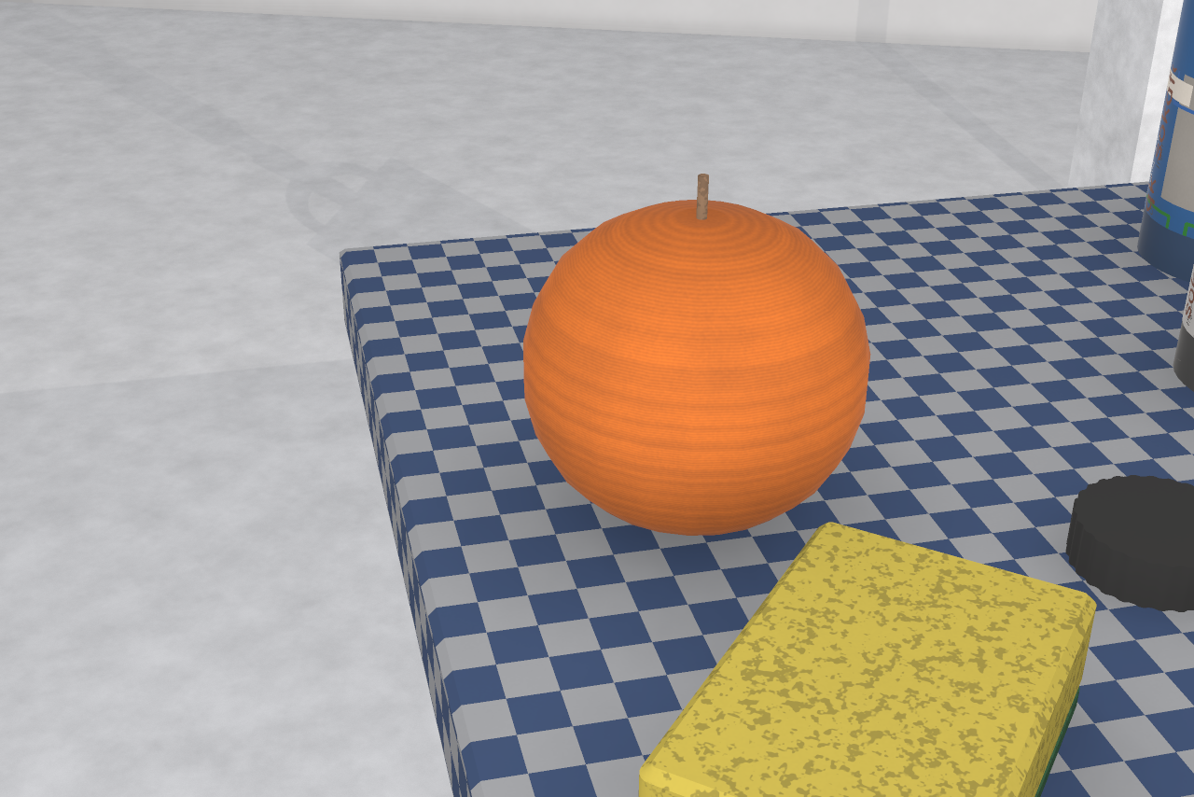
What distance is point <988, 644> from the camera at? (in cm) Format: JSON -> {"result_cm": 29.4}
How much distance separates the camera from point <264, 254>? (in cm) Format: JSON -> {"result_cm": 235.0}
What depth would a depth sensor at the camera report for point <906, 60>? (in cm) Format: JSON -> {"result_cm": 329.2}
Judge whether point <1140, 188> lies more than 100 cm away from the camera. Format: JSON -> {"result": false}
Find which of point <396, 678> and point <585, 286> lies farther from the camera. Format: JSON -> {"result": "point <396, 678>"}
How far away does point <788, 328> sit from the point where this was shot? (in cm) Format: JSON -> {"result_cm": 33.6}
